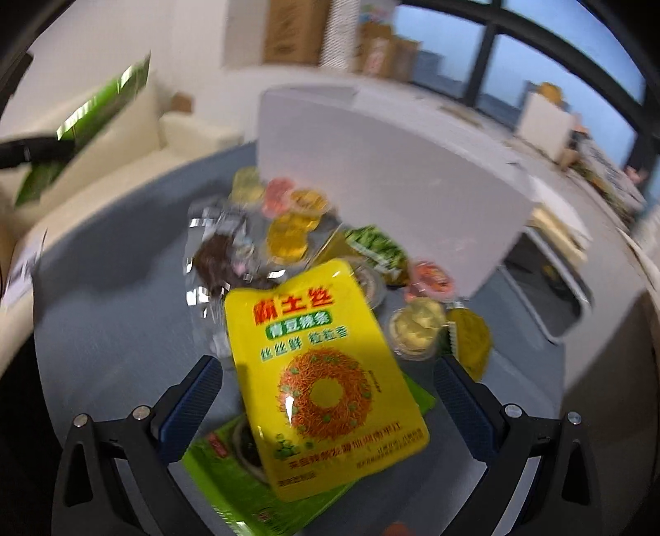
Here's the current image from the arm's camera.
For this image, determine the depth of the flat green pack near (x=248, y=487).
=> 95 millimetres
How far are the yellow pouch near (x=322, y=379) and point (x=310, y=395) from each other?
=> 10 millimetres
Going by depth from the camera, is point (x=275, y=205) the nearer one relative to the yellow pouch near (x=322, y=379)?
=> No
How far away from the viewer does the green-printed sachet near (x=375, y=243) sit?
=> 192 millimetres
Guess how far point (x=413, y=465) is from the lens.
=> 122 millimetres
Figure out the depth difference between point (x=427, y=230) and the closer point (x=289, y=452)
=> 94 millimetres
